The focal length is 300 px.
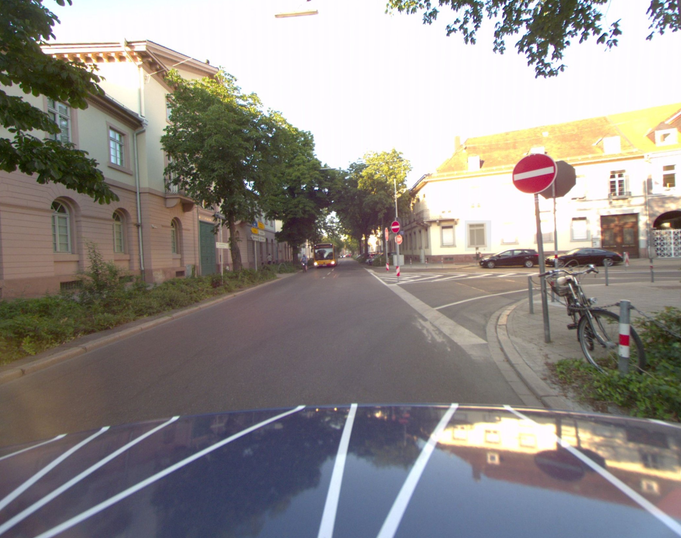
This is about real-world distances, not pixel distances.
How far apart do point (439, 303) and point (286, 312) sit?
462cm

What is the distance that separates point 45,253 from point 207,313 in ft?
25.8

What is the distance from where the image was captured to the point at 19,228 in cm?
1128

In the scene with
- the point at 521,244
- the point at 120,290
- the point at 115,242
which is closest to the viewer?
the point at 120,290

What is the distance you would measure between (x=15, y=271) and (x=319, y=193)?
22.8 meters

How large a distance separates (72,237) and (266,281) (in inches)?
373

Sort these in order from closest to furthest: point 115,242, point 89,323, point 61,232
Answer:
point 89,323 → point 61,232 → point 115,242

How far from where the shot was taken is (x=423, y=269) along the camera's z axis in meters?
25.7

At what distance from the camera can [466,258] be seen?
91.4ft

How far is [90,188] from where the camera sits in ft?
20.5

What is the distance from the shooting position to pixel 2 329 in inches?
228

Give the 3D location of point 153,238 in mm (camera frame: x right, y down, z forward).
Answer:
(-10789, -1806, 17717)

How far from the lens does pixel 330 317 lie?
7803 mm

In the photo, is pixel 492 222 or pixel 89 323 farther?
pixel 492 222

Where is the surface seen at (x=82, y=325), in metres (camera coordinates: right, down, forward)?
(-5.99, 1.31, 7.30)

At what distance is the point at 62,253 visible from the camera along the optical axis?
13470 mm

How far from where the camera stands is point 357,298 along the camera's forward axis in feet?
35.0

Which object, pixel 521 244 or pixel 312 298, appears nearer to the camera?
pixel 312 298

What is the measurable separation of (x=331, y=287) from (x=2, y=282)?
11826 millimetres

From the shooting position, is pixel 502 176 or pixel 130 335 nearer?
pixel 130 335

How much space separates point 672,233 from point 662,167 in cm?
673

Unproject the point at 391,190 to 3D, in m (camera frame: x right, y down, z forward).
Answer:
(5.02, -7.70, 28.74)

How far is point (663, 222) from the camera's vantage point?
24725 mm
